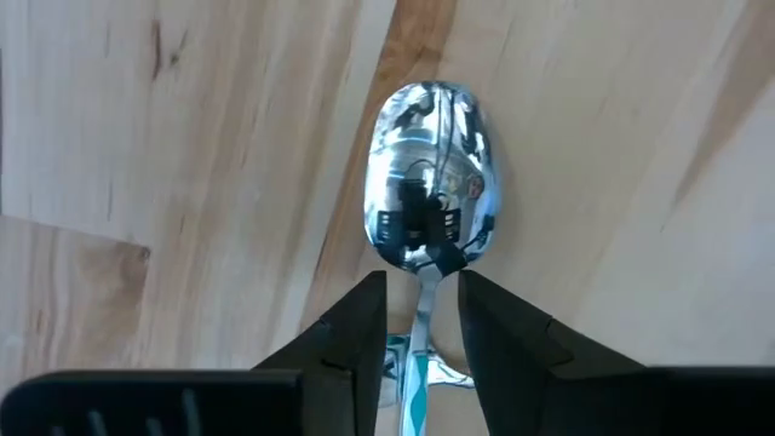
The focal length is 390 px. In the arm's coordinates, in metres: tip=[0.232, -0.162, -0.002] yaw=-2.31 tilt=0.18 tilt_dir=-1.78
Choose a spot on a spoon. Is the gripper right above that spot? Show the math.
Spoon: pixel (431, 200)
Where the gripper would land: (426, 290)
Offset right in the image ≈ -0.001 m
Offset up in the image ≈ 0.028 m
Image right, in the arm's axes = (cos(yaw), sin(yaw)) = (cos(-2.31), sin(-2.31)) = (-0.674, -0.739)
Image up, in the arm's axes = (-sin(yaw), cos(yaw)) = (0.739, -0.674)
Move = offset right × image right + offset up × image up = -0.001 × (-0.674, -0.739) + 0.028 × (0.739, -0.674) = (0.021, -0.018) m
Target = tip + move = (0.232, -0.162) + (0.021, -0.018) = (0.253, -0.180) m
Length of the move = √(0.021² + (-0.018)²) = 0.028 m
Lined up (within 0.02 m)? 0.028 ≥ 0.02, so no
